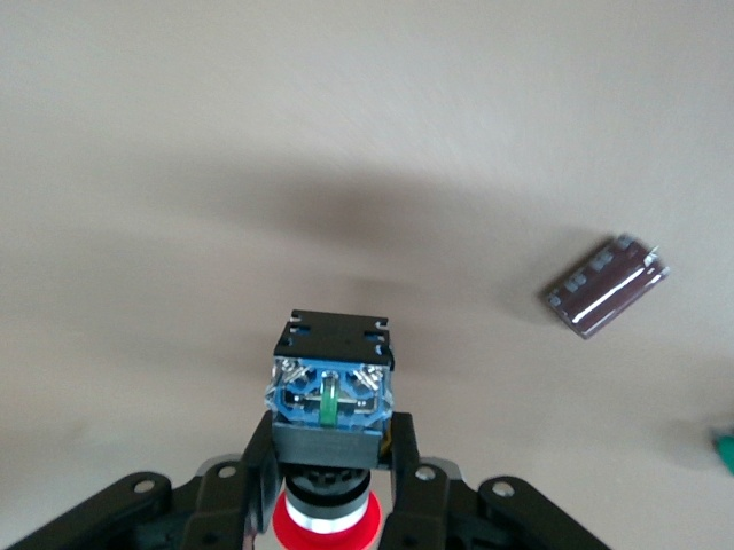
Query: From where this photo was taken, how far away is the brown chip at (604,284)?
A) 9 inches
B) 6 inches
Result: A
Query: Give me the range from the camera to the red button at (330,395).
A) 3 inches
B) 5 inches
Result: B
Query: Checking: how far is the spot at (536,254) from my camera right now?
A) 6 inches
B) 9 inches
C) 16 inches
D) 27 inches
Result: B
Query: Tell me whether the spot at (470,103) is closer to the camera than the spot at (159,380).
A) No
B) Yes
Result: B
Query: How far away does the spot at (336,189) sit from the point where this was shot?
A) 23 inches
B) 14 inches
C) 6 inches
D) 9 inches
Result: D
